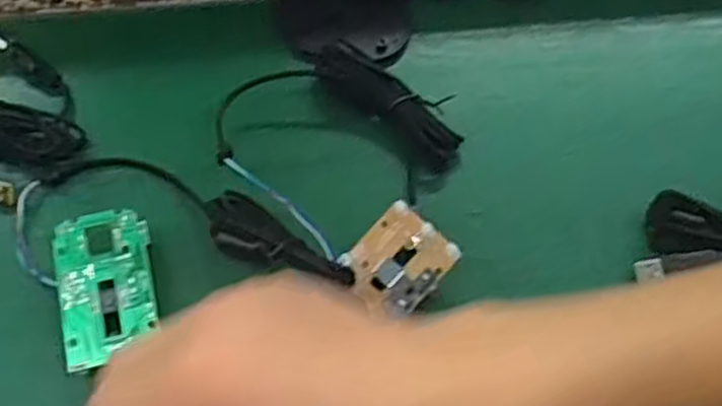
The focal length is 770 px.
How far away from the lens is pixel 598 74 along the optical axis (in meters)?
0.472

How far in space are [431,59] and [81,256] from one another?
0.771 feet

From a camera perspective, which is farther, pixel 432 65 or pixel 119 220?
pixel 432 65

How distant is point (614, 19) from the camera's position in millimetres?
493

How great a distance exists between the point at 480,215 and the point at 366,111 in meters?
0.091

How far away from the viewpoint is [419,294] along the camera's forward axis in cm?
37.9

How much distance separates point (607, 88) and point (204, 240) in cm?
25.5

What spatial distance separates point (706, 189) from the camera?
42.8 centimetres

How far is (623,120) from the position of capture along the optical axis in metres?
0.460

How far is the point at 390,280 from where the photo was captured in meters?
0.388

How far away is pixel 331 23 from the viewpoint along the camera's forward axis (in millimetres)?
468

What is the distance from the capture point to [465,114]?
455mm

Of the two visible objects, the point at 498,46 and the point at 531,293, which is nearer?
the point at 531,293

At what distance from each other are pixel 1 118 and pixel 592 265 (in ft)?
1.091

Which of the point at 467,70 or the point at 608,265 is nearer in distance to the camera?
the point at 608,265

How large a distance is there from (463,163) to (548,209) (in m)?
0.053

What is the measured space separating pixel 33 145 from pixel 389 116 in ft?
0.660

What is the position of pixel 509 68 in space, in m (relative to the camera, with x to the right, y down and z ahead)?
(0.091, -0.083, 0.475)

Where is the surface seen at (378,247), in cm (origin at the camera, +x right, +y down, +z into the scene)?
(0.9, 2.3, 39.8)

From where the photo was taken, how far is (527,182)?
0.434 m

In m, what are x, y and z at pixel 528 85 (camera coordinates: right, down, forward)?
(0.102, -0.071, 0.468)
